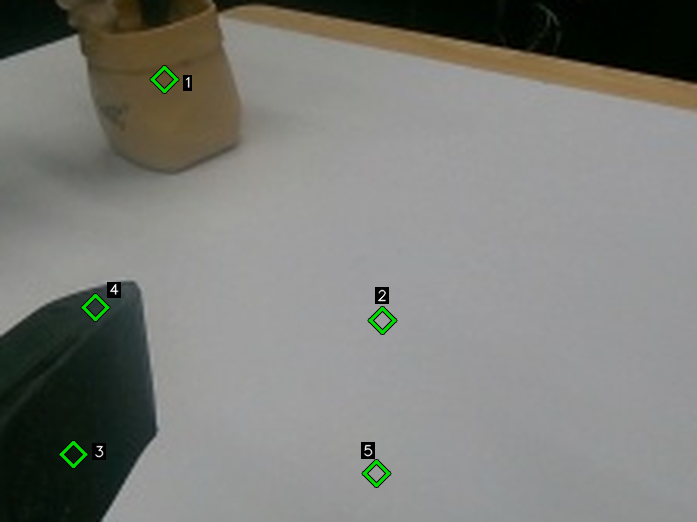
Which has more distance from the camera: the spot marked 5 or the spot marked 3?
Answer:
the spot marked 5
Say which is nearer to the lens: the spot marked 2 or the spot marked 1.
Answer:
the spot marked 2
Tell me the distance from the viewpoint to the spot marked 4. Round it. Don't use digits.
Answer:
nine centimetres
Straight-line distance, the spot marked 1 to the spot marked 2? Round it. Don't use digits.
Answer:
eighteen centimetres
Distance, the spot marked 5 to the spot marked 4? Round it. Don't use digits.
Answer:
fourteen centimetres
